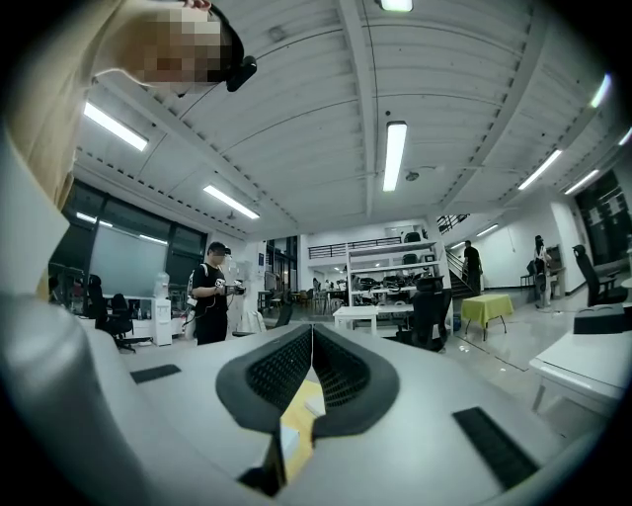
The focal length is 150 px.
1. Looking at this photo, what's the depth of the surface at (307,126) in meters? Answer in a sentence.
From where the picture was taken, the surface at (307,126) is about 1.51 meters away.
2. The surface at (245,139) or the surface at (420,244), farther from camera? Answer in a sentence.
Between the surface at (245,139) and the surface at (420,244), the object deeper in the scene is the surface at (420,244).
3. How far does the surface at (321,114) lie from the point of view of this shot in meters? Answer in a sentence.
In this image, the depth of the surface at (321,114) is roughly 1.36 meters.
4. Estimate the real-world distance between the surface at (245,139) and the surface at (420,244). Report lengths in meters. Answer in a sentence.
The distance separating the surface at (245,139) and the surface at (420,244) is roughly 3.58 meters.
5. Not the pixel distance, the real one: how far is the surface at (307,126) from the surface at (177,285) in meters? Answer in a sentence.
The distance separating the surface at (307,126) and the surface at (177,285) is roughly 4.33 meters.
6. The surface at (326,293) is how far from the surface at (376,126) in meters? Answer in a sentence.
The segment joining the surface at (376,126) and the surface at (326,293) has a length of 5.05 meters.
